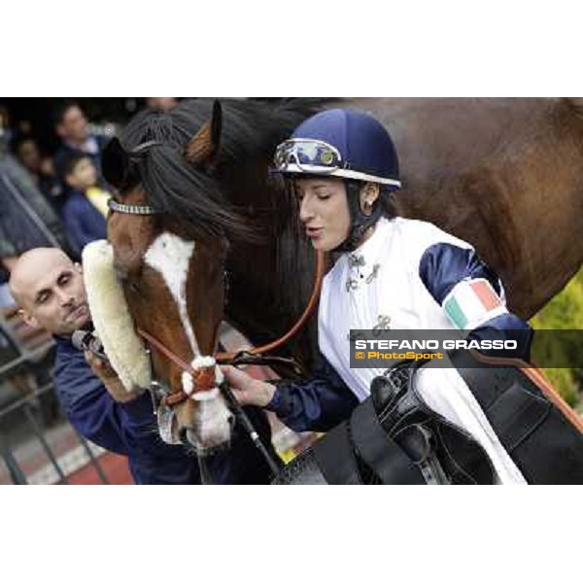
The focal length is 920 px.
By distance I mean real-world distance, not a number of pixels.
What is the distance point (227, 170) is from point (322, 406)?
58 cm

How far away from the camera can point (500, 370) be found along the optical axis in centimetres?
194

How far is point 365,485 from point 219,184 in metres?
0.79

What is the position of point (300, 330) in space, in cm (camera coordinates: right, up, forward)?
(2, -9, 217)

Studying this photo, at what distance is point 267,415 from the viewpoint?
225cm

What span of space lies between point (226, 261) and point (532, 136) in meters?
0.83

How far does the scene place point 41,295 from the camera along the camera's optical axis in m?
2.08

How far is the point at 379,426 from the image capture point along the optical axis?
206 centimetres

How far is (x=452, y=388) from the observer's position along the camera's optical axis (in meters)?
1.96

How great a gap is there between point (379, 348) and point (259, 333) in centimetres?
30

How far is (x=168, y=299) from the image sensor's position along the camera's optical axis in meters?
1.87

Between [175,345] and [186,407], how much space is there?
14cm

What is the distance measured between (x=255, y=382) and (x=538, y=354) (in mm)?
643

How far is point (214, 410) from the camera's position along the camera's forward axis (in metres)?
1.95

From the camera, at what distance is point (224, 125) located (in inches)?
79.1

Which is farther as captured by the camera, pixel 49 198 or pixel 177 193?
pixel 49 198

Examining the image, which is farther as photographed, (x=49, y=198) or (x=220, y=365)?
(x=49, y=198)

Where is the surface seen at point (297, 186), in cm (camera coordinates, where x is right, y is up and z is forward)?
(1, 23, 200)

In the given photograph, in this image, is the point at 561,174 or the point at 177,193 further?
the point at 561,174

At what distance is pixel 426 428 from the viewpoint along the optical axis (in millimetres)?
2031

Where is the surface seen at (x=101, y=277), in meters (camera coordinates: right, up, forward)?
(-0.39, 0.03, 1.91)
